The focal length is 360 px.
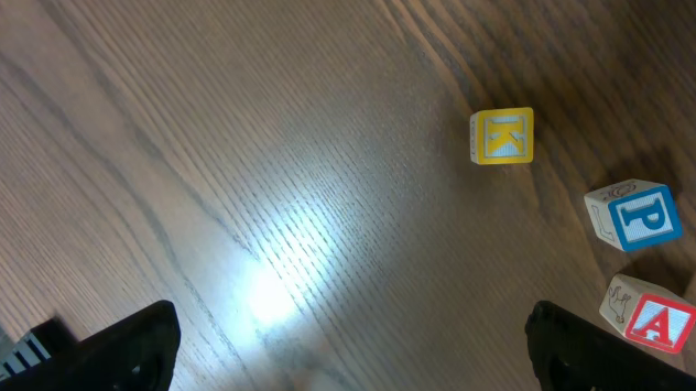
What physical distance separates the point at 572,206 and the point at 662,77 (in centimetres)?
8.7

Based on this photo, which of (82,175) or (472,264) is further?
(82,175)

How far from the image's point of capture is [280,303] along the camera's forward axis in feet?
0.910

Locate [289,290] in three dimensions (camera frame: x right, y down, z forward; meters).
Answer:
(-0.045, 0.073, 0.274)

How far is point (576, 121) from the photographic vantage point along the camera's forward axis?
216 mm

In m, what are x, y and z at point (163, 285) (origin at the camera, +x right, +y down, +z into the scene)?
(-0.154, 0.076, 0.298)

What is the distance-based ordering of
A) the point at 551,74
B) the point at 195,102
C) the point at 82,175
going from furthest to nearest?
the point at 82,175, the point at 195,102, the point at 551,74

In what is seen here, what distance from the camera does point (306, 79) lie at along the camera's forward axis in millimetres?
247

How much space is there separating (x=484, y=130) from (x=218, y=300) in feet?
0.772

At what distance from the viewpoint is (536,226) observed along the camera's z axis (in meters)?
0.230

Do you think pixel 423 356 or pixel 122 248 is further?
pixel 122 248

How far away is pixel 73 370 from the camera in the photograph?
0.201 feet

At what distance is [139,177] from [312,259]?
155 millimetres

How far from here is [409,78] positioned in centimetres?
23.3

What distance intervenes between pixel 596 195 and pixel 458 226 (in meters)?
0.082

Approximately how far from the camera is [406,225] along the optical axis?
0.248 meters

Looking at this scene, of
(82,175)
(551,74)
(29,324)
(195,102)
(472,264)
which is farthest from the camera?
(29,324)

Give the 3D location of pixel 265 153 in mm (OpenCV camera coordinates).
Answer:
(-60, -30, 261)

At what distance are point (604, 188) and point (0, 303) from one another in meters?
0.516

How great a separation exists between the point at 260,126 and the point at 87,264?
206 mm

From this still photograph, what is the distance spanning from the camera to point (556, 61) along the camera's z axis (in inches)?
8.41

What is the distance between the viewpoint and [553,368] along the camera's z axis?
8.4cm
